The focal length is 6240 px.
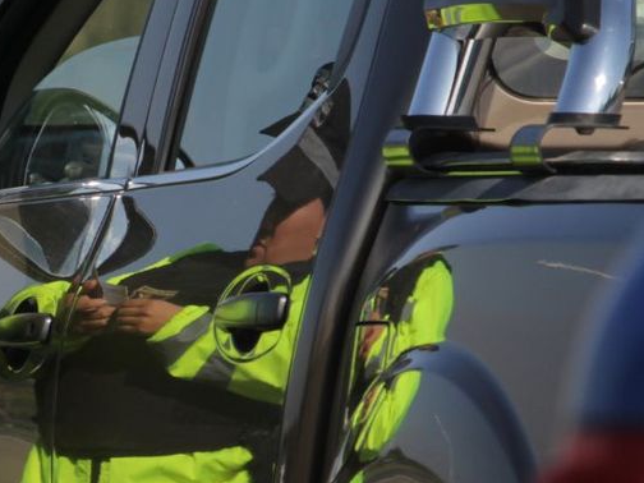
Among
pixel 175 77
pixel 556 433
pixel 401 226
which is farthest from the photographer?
pixel 175 77

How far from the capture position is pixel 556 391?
6.24 metres

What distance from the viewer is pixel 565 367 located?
6.20 m

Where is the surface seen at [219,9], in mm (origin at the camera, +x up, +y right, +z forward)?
(338, -150, 9103)

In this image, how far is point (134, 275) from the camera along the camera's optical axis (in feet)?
28.8

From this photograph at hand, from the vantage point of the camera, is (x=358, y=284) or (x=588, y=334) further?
(x=358, y=284)

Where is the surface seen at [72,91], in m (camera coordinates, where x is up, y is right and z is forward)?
(0.24, -0.40, 10.05)

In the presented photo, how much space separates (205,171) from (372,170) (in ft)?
2.99

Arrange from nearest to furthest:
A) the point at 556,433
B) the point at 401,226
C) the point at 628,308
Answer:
the point at 628,308 < the point at 556,433 < the point at 401,226

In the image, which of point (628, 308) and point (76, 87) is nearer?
point (628, 308)

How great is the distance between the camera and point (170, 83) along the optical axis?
9187mm

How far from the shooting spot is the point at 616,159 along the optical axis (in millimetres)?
6786

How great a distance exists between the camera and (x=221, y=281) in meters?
8.33

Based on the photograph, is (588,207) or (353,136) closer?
(588,207)

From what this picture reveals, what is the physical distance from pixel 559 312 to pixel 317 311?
60.0 inches

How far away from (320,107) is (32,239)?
4.47ft

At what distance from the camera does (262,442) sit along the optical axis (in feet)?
26.0

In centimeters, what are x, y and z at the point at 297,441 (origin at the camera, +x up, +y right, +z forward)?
(-25, -3, 778)

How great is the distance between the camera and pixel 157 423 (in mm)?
8457

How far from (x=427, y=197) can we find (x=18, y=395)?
1839mm

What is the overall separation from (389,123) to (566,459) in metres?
3.48

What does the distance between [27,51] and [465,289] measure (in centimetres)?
383

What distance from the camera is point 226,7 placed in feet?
29.8
